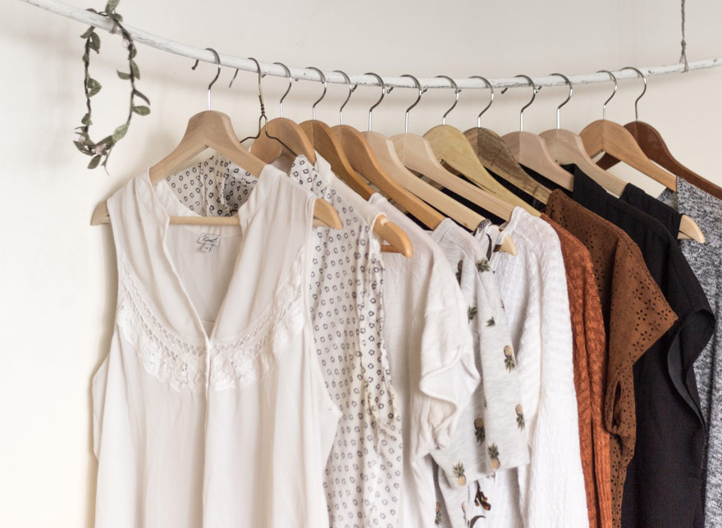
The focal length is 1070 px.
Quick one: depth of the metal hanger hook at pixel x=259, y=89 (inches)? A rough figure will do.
About 78 inches.
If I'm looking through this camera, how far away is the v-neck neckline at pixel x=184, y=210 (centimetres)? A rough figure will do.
About 188 centimetres.
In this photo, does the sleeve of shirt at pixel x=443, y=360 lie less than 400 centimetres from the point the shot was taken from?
Yes.
